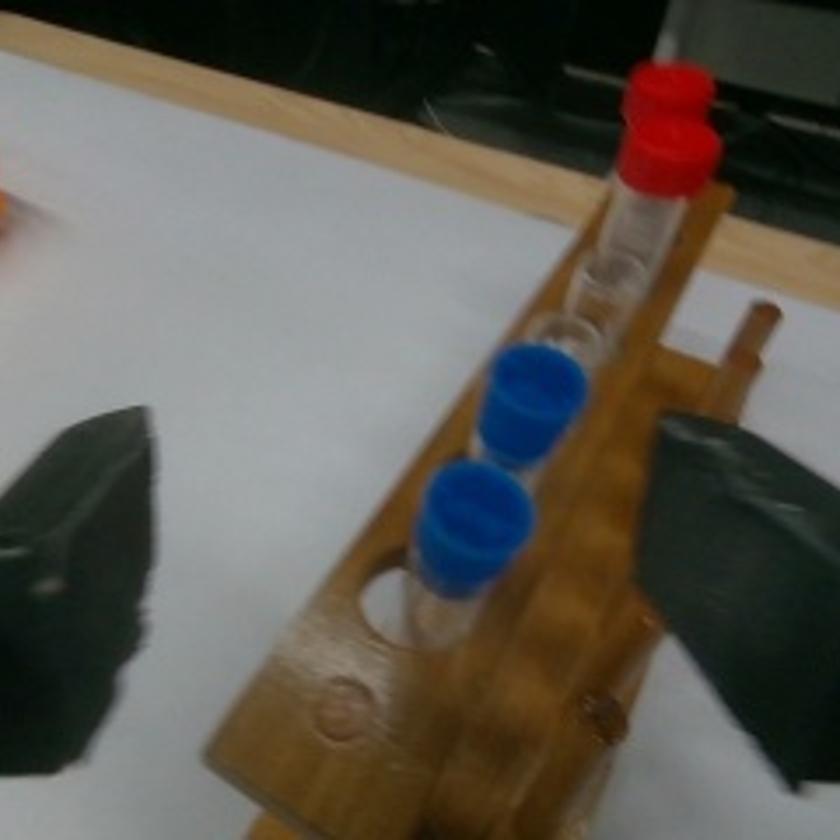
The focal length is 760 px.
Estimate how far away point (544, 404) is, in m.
0.125
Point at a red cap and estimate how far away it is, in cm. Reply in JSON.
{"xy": [670, 148], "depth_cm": 17.0}
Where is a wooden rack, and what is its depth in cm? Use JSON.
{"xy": [386, 743], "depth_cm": 12.4}
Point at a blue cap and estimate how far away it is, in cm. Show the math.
Location: (474, 526)
Endpoints: (438, 592), (499, 470)
Span in pixels = √((499 - 438)² + (592 - 470)²) = 136 px
Real span ≈ 2.1 cm
Distance from the camera = focal length × real span / span in pixels = 760 × 2.1 / 136 = 11.7 cm
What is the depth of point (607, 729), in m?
0.133
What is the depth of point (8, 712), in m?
0.070
